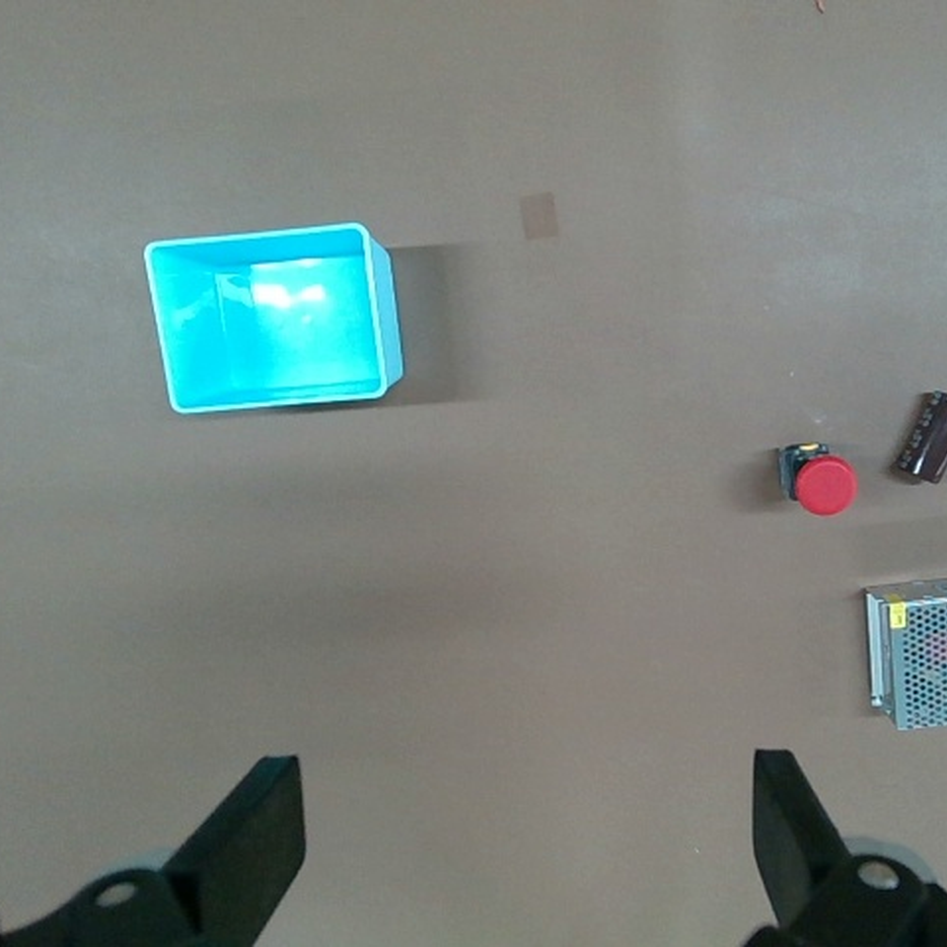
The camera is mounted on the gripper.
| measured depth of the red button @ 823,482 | 19 in |
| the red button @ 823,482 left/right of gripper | right |
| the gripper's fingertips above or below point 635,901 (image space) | above |
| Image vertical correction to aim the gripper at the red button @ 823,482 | up |
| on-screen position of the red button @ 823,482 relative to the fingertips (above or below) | above |
